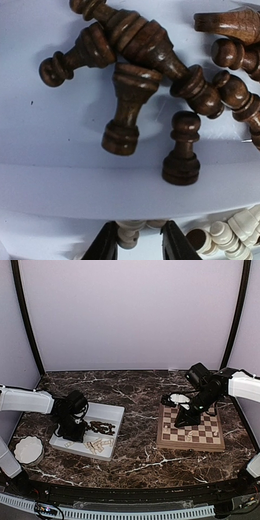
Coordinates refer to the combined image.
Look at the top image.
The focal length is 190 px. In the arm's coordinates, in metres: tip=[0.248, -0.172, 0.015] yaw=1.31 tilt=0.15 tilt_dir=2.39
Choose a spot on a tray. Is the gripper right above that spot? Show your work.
Tray: at (49, 184)
Going straight down, the gripper lands at: (140, 229)
Gap right in the image ≈ -0.037 m
Gap up in the image ≈ 0.039 m
Image right, in the arm's axes = (cos(yaw), sin(yaw)) = (cos(1.31), sin(1.31)) = (0.258, 0.966)
Image up, in the arm's axes = (-sin(yaw), cos(yaw)) = (-0.966, 0.258)
Move = gap right × image right + gap up × image up = -0.037 × (0.258, 0.966) + 0.039 × (-0.966, 0.258) = (-0.047, -0.026) m
New position = tip + move = (0.248, -0.172) + (-0.047, -0.026) = (0.201, -0.198) m
Length of the move = √((-0.047)² + (-0.026)²) = 0.054 m
Lined up (within 0.02 m)? 0.054 ≥ 0.02, so no
